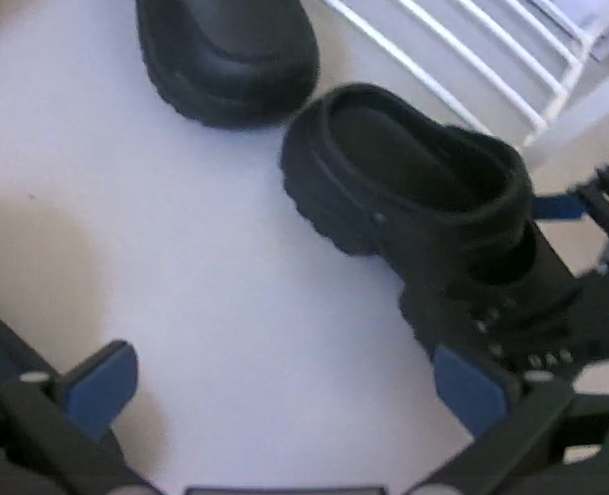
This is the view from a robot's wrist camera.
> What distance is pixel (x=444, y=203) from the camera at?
0.31 meters from the camera.
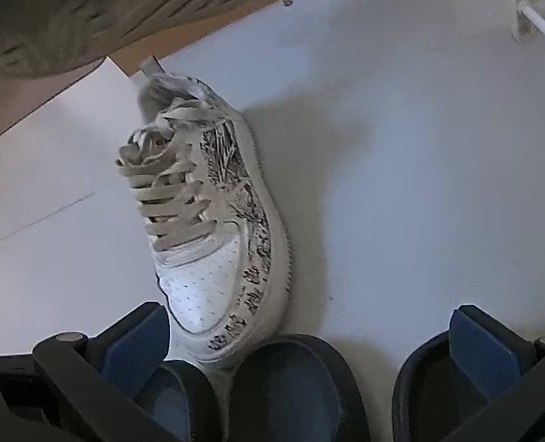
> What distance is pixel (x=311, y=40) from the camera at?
0.56 meters from the camera.
